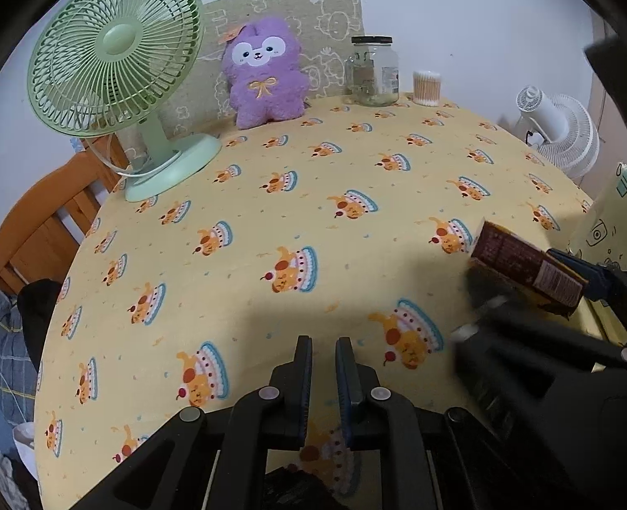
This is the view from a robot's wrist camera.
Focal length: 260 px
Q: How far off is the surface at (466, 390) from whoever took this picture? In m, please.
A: ~0.098m
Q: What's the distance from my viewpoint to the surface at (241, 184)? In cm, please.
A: ~25.8cm
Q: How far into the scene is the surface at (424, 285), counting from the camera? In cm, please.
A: ~14.4cm
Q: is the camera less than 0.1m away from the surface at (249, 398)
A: yep
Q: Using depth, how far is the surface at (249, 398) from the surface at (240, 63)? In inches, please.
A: ~18.2in
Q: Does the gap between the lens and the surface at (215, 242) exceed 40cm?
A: nope
